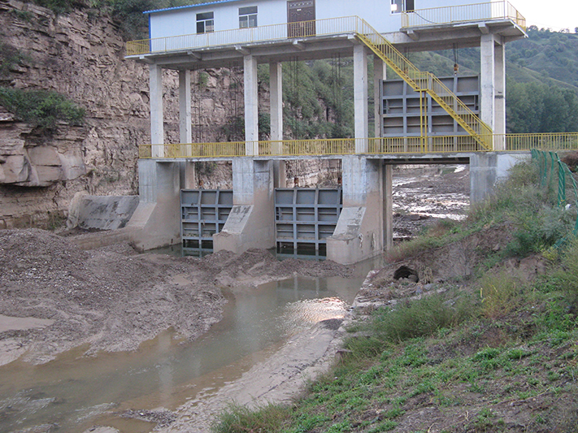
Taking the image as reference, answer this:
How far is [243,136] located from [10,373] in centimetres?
3161

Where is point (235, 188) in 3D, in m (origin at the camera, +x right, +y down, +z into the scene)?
(-2.55, -1.35, 26.44)

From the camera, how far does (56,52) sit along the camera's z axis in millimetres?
29923

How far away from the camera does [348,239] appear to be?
73.9ft

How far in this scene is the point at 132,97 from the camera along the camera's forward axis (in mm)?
34800

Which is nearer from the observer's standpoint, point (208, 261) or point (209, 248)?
point (208, 261)

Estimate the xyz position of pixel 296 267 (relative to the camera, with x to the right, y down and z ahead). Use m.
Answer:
(0.29, 2.05, 22.25)

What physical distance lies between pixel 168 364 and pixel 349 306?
20.2 ft

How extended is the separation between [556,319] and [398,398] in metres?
2.53

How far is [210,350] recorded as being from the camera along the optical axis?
538 inches

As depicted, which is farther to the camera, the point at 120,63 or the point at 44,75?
the point at 120,63

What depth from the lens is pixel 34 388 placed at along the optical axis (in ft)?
37.4

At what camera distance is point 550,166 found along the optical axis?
1379cm

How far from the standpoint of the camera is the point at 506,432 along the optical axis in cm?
522

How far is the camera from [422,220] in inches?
1312

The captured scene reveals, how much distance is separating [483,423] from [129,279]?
14951 millimetres

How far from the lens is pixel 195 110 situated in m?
39.6

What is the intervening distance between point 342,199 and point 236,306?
29.8 ft

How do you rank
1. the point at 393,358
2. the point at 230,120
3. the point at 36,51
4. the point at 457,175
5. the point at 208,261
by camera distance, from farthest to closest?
the point at 457,175
the point at 230,120
the point at 36,51
the point at 208,261
the point at 393,358

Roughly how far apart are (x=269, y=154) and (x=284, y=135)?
22422 mm

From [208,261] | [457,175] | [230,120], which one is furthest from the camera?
[457,175]

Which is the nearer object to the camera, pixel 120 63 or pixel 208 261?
pixel 208 261

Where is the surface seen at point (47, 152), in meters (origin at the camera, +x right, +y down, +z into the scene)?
(-12.06, -3.21, 27.84)
